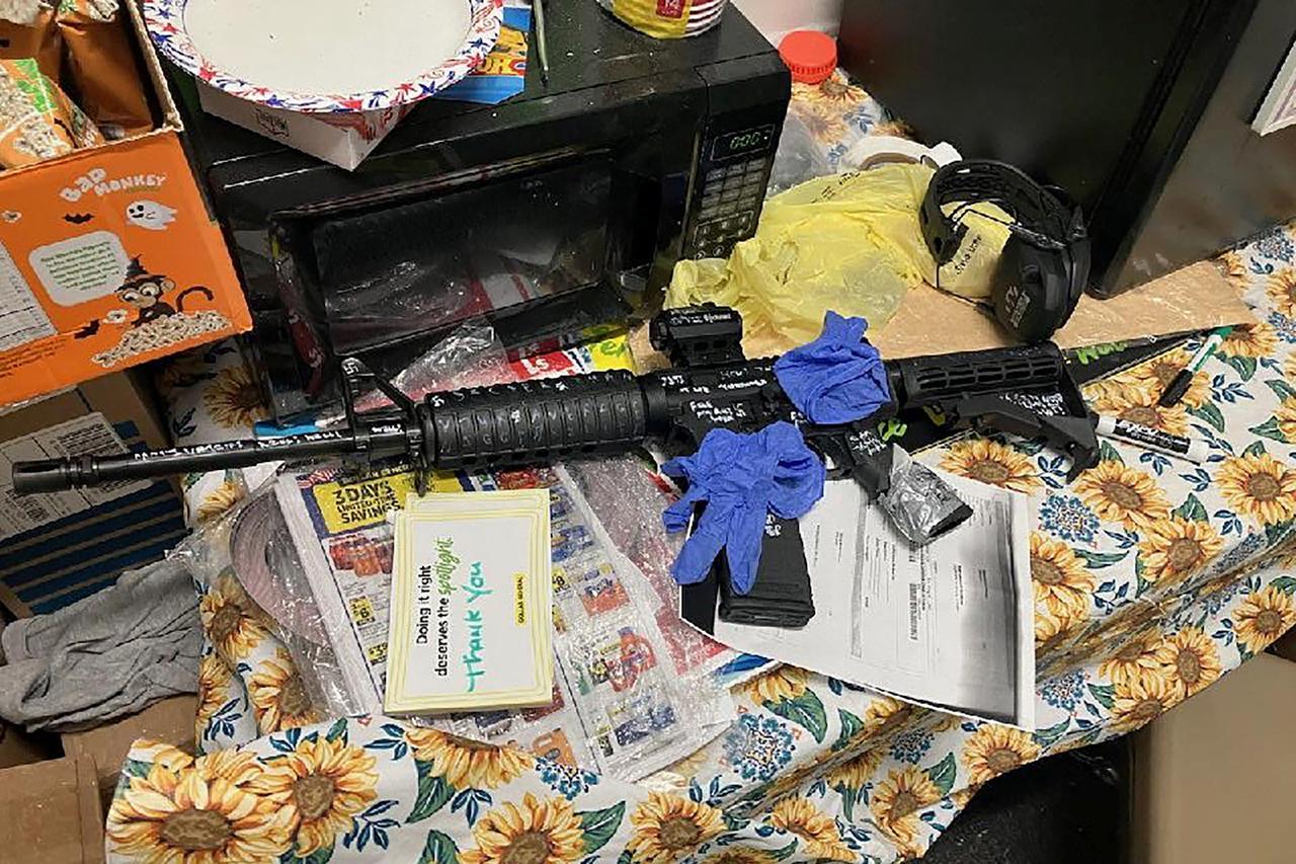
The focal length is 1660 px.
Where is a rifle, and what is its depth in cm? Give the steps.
Pixel: (635, 415)
Opposite edges: (13, 470), (1070, 384)
Span in pixels = √((1070 - 13)² + (470 - 384)²) = 1060 px
True span ≈ 79.5 cm
Distance = focal length · true span / span in pixels = 1660 · 79.5 / 1060 = 124.5 cm
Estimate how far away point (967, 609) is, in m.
1.23
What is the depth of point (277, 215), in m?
1.11
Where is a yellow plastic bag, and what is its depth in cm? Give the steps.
Pixel: (837, 257)
Opposite edges: (666, 299), (1005, 216)
Span in pixels = √((1005 - 666)² + (299 - 216)²) = 349 px
True span ≈ 29.4 cm
Distance = focal length · true span / span in pixels = 1660 · 29.4 / 349 = 139.8 cm
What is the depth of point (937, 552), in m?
1.26
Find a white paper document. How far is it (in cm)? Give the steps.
Pixel: (916, 605)
Opposite edges: (717, 620), (1033, 623)
Span in pixels = √((1033 - 717)² + (623 - 620)²) = 316 px
True span ≈ 23.3 cm
Distance = focal length · true span / span in pixels = 1660 · 23.3 / 316 = 122.4 cm
